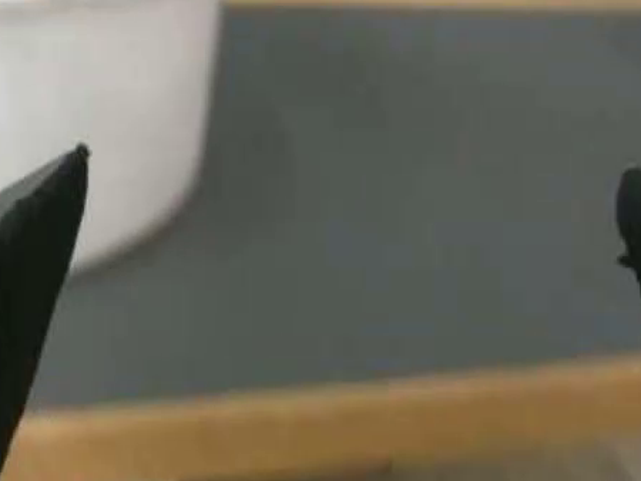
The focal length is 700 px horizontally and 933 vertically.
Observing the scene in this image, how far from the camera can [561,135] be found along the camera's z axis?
17.15 inches

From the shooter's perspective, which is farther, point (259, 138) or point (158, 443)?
point (259, 138)

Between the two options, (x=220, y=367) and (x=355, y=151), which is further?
(x=355, y=151)

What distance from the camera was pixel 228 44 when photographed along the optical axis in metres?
0.508

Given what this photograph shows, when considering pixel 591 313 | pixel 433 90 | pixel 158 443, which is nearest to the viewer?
pixel 158 443

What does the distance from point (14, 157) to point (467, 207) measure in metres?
0.218

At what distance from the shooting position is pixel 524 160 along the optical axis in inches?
15.90

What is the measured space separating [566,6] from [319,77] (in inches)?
12.87

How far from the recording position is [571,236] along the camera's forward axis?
1.135 ft

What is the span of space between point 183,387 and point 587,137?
0.298 meters

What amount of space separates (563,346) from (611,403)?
26 mm

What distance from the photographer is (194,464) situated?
255mm

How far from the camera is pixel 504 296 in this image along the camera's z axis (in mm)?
306

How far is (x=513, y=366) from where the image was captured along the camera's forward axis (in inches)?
10.81

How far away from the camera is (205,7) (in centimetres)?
28.5

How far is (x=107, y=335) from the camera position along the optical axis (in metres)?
0.264

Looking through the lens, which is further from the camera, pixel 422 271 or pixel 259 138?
pixel 259 138

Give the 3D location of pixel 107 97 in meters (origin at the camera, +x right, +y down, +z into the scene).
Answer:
(-0.081, -0.041, 0.257)

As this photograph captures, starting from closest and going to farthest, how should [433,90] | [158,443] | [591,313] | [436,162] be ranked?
[158,443] → [591,313] → [436,162] → [433,90]

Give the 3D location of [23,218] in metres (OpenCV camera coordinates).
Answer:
(-0.046, -0.003, 0.104)

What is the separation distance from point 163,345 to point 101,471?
41mm

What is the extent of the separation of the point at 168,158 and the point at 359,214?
0.098 metres

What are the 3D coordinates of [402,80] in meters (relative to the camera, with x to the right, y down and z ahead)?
(0.057, -0.085, 0.482)
